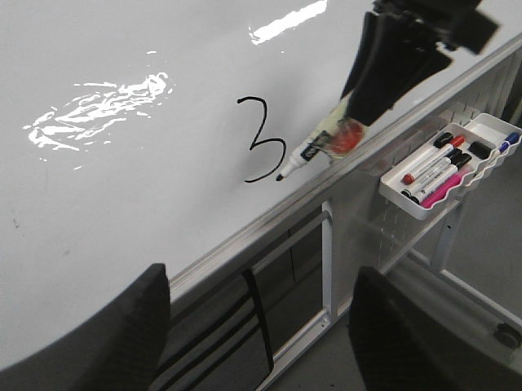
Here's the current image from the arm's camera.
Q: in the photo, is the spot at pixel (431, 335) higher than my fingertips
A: no
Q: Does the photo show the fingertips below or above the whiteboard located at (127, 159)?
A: below
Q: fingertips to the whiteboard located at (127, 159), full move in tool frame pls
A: 10.4 cm left, then 2.7 cm down, then 21.4 cm forward
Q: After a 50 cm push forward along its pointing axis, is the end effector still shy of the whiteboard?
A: no
